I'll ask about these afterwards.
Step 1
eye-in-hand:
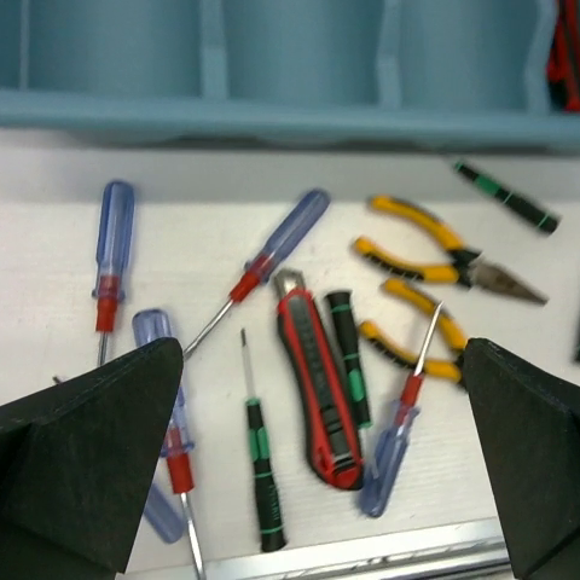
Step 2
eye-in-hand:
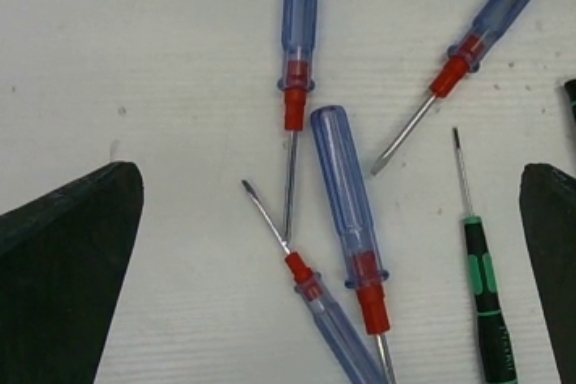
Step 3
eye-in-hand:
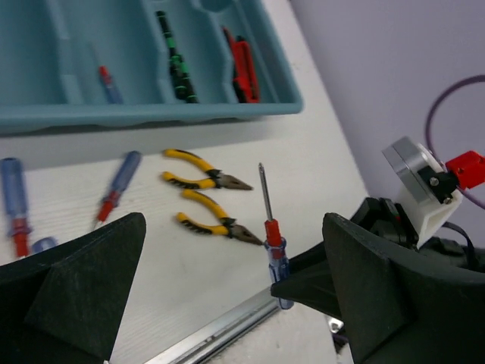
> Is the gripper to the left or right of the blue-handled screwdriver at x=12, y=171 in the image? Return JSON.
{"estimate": "right"}
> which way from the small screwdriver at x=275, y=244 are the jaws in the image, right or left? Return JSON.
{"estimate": "left"}
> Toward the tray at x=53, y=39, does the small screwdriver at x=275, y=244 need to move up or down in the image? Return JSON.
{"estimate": "up"}
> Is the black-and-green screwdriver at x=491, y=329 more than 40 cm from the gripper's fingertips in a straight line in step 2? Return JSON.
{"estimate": false}
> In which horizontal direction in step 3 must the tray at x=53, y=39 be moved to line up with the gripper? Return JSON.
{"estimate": "right"}
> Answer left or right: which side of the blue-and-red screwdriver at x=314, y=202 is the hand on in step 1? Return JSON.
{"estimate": "right"}
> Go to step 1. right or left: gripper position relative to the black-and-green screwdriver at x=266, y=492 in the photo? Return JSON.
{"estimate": "right"}
